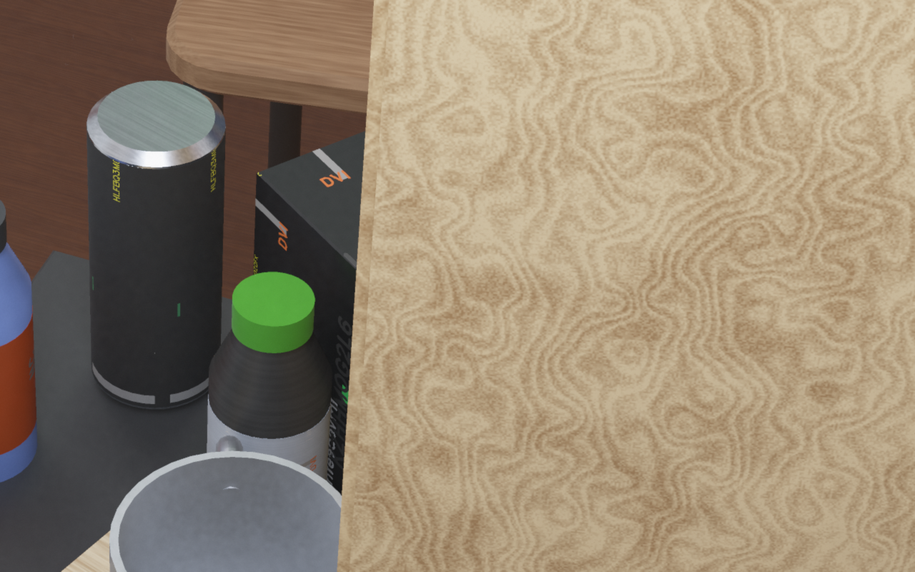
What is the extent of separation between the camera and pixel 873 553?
0.704 m

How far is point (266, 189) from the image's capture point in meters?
1.021

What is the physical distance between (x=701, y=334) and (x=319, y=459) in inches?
15.27

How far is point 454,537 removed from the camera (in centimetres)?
71.1

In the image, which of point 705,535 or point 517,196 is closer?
point 517,196

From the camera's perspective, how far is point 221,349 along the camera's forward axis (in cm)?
100.5

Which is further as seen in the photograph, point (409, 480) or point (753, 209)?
point (409, 480)

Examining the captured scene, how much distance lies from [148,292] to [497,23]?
485 millimetres

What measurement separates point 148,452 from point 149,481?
0.495ft

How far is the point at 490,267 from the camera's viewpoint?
2.133 ft

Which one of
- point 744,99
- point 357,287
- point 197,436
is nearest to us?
point 744,99

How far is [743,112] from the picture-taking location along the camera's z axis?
0.615 m

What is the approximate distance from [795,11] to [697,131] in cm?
3.9

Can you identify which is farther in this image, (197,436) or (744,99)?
(197,436)

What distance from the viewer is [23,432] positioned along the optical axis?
1.070 meters

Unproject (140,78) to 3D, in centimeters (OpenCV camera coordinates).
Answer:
(-30.0, -19.7, 257.8)

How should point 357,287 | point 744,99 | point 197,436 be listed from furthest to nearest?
point 197,436, point 357,287, point 744,99

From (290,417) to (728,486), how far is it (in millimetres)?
334

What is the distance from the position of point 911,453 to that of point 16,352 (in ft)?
1.500

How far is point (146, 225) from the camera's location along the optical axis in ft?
3.428

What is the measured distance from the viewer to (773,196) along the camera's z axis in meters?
0.630

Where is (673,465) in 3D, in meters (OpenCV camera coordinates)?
(0.054, 0.045, 0.688)

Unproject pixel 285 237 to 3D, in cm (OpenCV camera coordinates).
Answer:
(-6.5, -1.8, 102.3)
